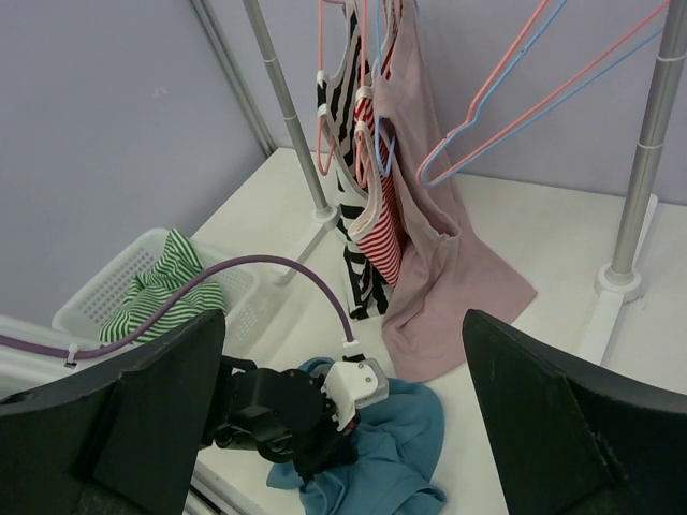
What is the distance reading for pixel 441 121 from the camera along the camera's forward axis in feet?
2.660

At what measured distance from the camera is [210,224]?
0.995 metres

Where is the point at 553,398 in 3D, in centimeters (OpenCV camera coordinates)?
(4.2, 2.8, 8.4)

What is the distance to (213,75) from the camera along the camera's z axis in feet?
3.178

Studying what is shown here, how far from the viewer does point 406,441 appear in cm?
54.8

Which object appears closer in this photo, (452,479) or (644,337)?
(452,479)

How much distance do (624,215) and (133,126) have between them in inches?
34.57

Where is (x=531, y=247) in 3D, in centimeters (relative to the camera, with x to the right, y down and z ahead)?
(31.2, -2.5, 71.0)

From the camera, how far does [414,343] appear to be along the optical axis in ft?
2.085

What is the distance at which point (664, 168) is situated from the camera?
0.656m

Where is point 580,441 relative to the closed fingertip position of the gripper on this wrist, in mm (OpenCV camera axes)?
(44, 13, -74)

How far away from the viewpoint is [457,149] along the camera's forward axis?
84.5 centimetres

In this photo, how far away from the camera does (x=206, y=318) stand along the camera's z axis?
131 millimetres

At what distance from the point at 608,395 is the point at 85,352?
0.398 meters

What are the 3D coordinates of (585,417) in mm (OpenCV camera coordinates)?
(42, 27, 73)

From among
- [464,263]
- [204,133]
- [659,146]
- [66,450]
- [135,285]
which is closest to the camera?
[66,450]

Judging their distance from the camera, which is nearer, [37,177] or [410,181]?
[410,181]

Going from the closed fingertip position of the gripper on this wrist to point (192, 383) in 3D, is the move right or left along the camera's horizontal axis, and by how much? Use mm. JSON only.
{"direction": "left", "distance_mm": 42}

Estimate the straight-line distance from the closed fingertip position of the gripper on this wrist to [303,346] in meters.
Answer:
0.572

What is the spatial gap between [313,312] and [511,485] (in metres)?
0.644

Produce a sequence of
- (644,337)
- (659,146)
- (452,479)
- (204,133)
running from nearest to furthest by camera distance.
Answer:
(659,146), (452,479), (644,337), (204,133)

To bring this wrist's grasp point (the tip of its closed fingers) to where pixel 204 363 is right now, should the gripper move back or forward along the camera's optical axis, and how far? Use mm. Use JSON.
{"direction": "back", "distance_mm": 22}

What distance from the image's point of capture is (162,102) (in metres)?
0.889

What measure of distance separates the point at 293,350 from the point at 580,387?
2.136ft

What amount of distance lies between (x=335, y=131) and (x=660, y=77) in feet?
1.063

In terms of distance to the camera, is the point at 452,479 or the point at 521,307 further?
the point at 521,307

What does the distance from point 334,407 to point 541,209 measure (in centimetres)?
53.9
